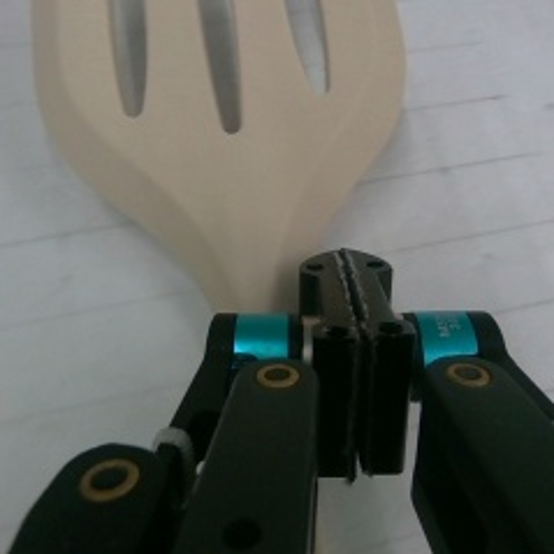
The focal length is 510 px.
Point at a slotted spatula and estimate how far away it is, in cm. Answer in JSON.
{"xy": [235, 195], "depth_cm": 9.0}
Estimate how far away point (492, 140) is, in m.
0.132
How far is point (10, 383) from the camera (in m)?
0.100
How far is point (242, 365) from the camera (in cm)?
7.3
